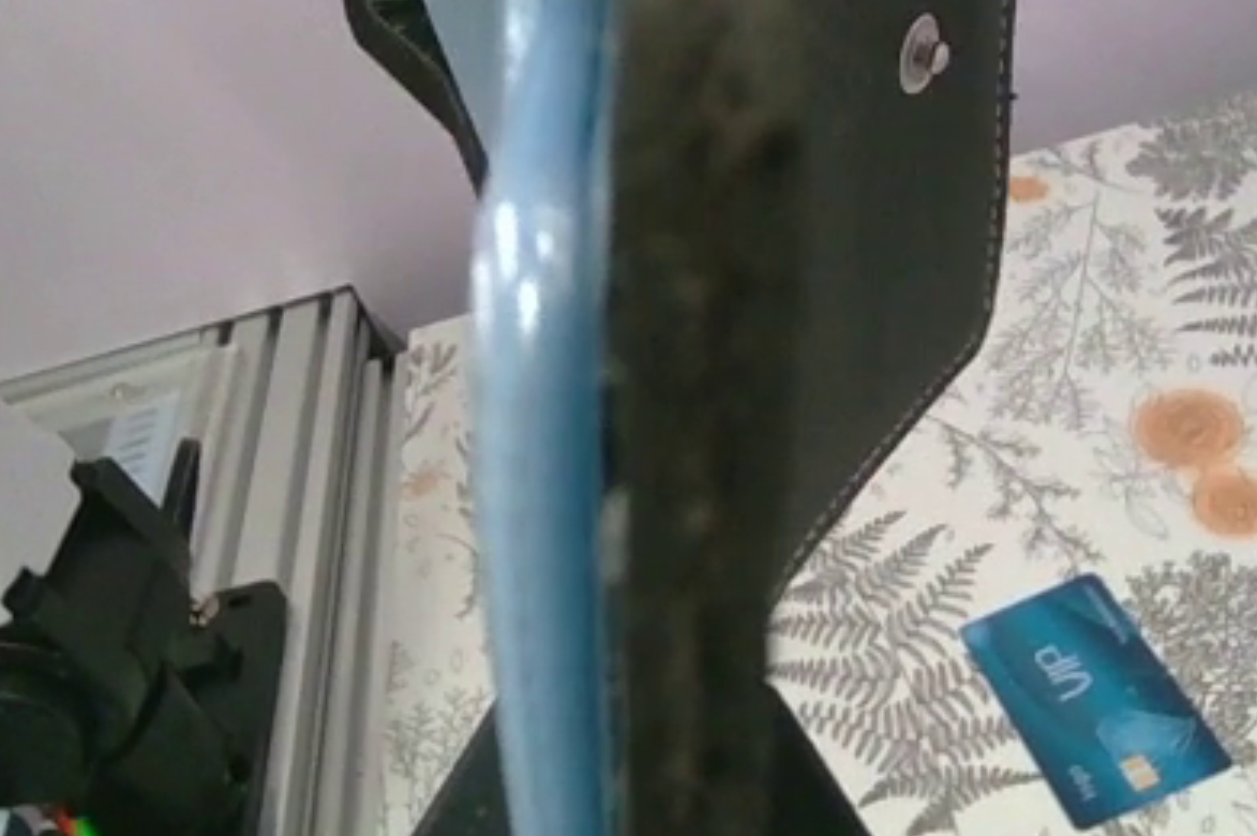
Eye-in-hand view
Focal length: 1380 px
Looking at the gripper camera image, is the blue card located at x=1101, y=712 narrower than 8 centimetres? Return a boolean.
True
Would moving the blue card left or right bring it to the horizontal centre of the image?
left
